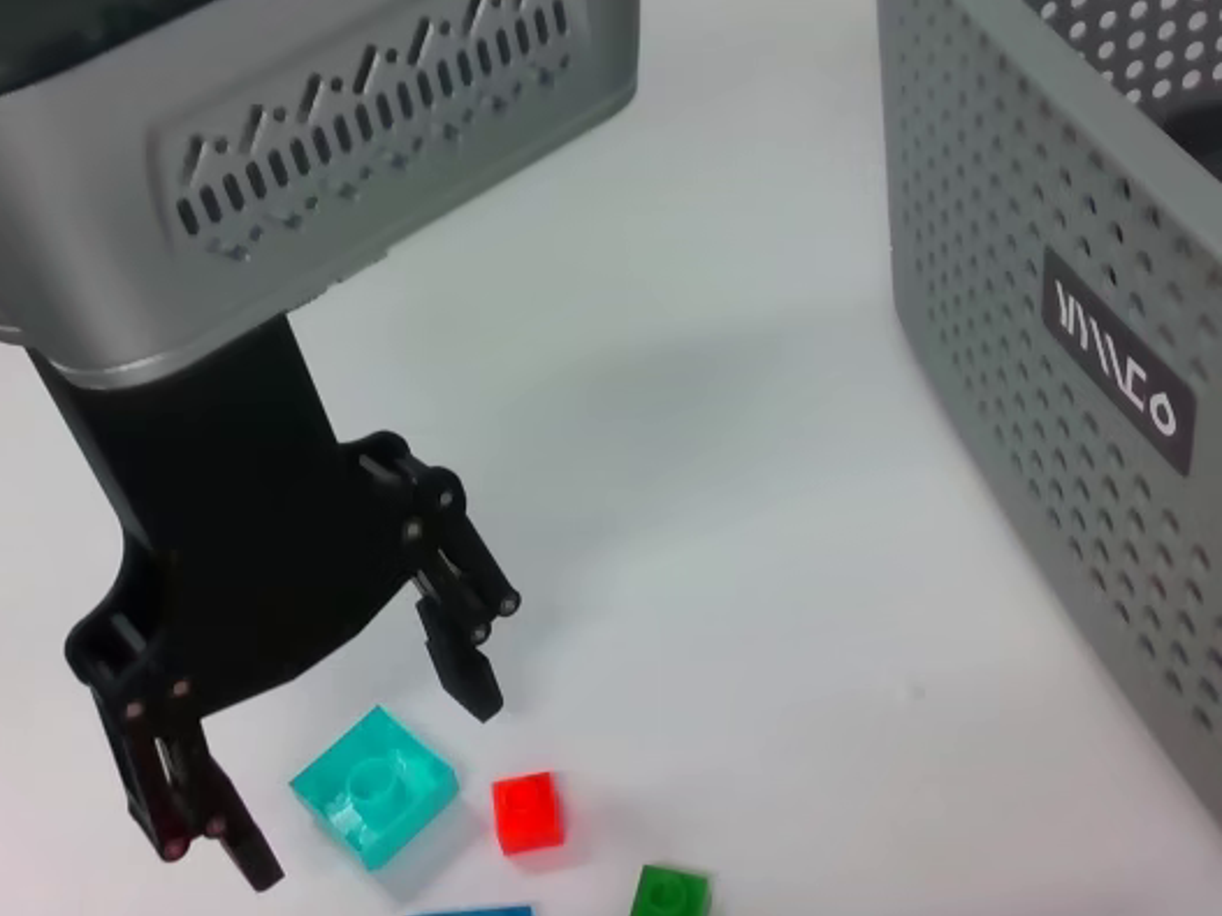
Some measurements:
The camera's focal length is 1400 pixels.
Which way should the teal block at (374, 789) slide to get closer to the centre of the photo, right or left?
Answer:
right
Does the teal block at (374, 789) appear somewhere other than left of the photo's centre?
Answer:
no
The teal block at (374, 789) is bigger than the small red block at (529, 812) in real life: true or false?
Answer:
true
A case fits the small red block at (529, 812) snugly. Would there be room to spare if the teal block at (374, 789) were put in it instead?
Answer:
no
